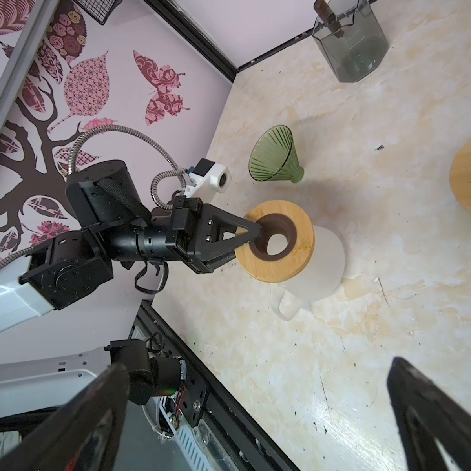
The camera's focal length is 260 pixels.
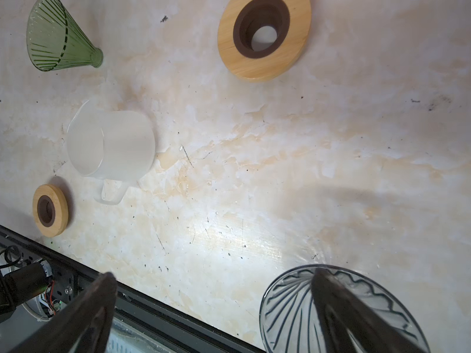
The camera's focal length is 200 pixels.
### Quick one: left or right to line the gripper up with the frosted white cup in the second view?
left

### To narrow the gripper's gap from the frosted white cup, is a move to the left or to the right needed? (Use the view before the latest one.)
right

